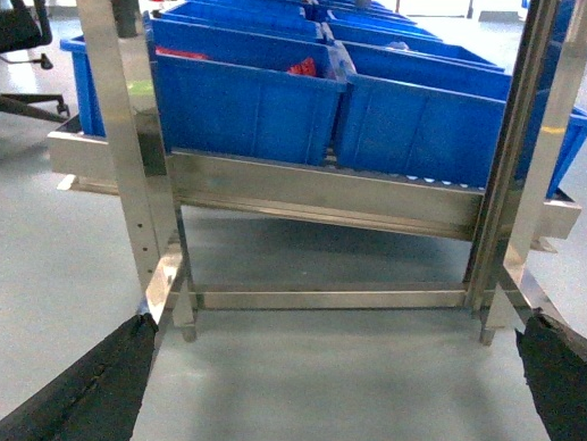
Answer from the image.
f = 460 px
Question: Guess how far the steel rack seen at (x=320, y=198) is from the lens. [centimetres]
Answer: Estimated at 85.1 cm.

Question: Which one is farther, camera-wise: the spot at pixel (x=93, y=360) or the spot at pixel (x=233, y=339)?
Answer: The more distant is the spot at pixel (x=233, y=339).

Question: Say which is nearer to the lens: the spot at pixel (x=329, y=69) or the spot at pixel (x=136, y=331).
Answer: Closer: the spot at pixel (x=136, y=331)

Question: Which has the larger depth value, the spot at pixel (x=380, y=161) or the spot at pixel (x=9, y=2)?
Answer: The spot at pixel (x=9, y=2) is the farther one.

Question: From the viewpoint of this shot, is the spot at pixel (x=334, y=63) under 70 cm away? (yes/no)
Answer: No

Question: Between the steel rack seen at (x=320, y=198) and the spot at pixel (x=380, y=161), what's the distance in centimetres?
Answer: Close to 14.1 cm.

